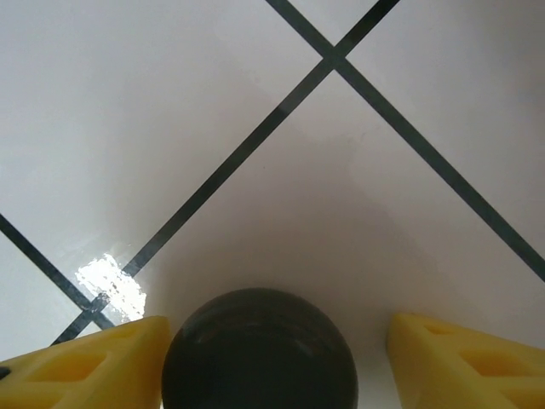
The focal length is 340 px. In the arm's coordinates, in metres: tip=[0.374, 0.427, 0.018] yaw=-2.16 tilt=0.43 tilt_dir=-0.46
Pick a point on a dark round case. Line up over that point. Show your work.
Dark round case: at (259, 354)
Going straight down, the gripper lands at: (279, 332)
Gap right in the picture ≈ -0.004 m
Gap up in the picture ≈ 0.002 m
Picture right, in the arm's axes = (cos(yaw), sin(yaw)) = (cos(-2.16), sin(-2.16)) = (-0.556, -0.831)
Picture up, in the arm's axes = (-sin(yaw), cos(yaw)) = (0.831, -0.556)
Move = gap right · picture right + gap up · picture up = -0.004 · (-0.556, -0.831) + 0.002 · (0.831, -0.556) = (0.004, 0.002) m
Goal = tip + move = (0.374, 0.427) + (0.004, 0.002) = (0.378, 0.429) m
Distance to move = √(0.004² + 0.002²) = 0.004 m
Lined up to begin with (within 0.02 m)? 0.004 < 0.02, so yes
